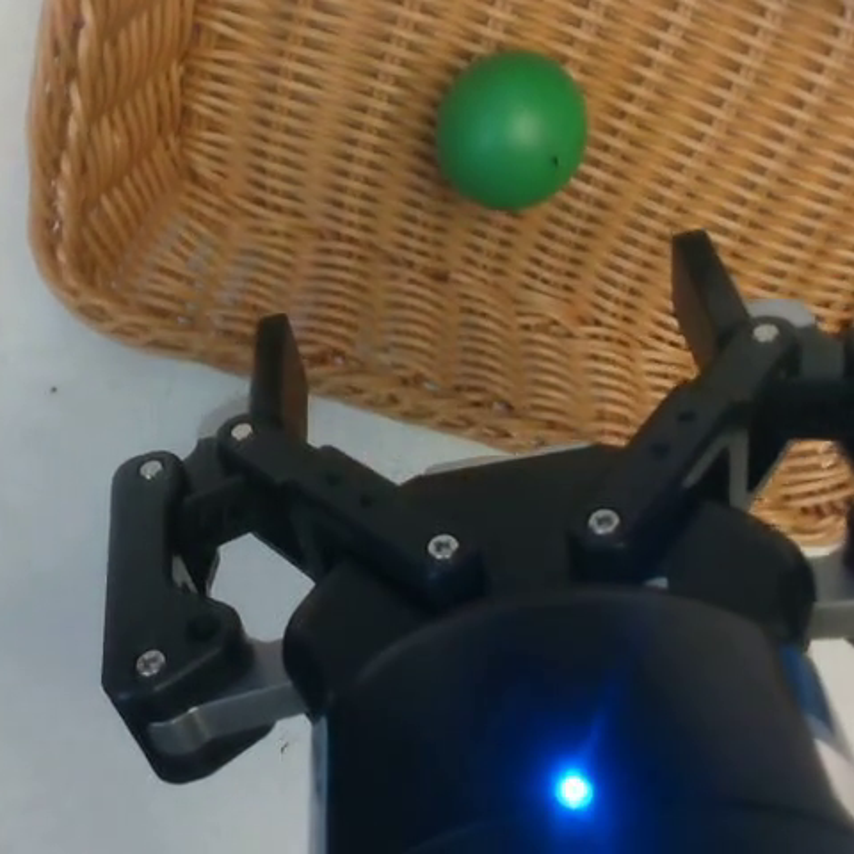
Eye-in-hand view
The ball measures 0.042 m across.
